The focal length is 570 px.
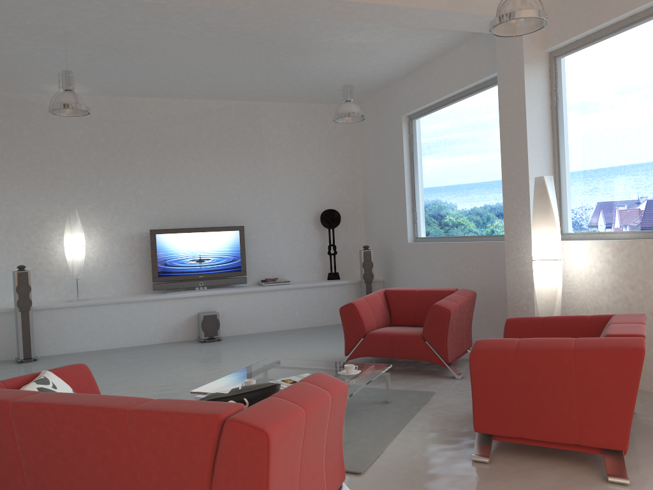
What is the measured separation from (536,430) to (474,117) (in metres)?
4.32

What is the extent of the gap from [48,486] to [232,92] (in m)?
6.65

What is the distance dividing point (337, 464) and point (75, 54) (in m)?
5.53

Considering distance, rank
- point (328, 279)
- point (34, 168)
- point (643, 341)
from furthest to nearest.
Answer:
point (328, 279)
point (34, 168)
point (643, 341)

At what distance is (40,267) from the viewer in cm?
777

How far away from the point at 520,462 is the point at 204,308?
5.49 meters

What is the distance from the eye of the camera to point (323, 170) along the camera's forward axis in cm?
921

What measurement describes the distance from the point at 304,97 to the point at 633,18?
199 inches

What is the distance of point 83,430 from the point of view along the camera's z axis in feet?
7.31

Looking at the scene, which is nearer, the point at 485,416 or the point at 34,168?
the point at 485,416

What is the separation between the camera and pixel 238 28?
226 inches

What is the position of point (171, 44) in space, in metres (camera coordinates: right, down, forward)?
(-1.67, -2.16, 6.10)

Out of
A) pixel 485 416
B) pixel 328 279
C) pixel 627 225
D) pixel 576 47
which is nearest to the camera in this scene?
pixel 485 416

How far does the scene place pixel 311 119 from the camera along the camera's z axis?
9.13m

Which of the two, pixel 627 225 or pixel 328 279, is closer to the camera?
pixel 627 225

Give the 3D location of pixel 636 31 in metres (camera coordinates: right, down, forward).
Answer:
(2.50, -1.72, 4.56)

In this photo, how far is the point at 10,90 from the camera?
7.56 metres

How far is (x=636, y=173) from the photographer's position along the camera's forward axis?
462 cm

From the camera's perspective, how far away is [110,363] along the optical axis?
6548 millimetres

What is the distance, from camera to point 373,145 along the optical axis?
8.95m

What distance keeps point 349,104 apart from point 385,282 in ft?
10.6

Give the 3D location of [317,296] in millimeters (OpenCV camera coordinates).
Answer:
(-130, 774, 8526)

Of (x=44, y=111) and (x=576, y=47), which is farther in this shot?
(x=44, y=111)
